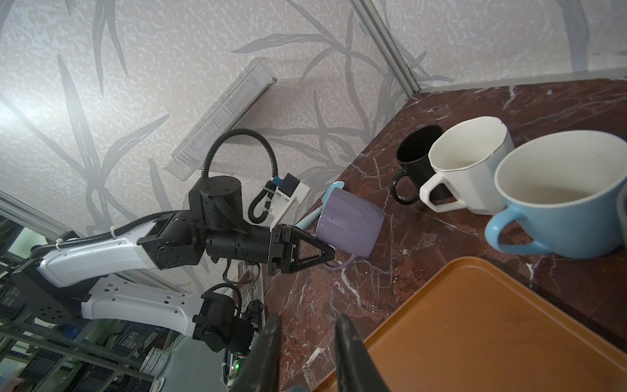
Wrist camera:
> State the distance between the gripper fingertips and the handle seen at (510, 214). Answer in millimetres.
roughly 231 millimetres
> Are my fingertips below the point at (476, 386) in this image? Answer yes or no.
no
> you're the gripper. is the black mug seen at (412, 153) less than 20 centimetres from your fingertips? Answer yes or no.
no
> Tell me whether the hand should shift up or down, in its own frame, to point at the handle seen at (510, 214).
down
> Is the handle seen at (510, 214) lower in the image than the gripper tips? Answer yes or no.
no
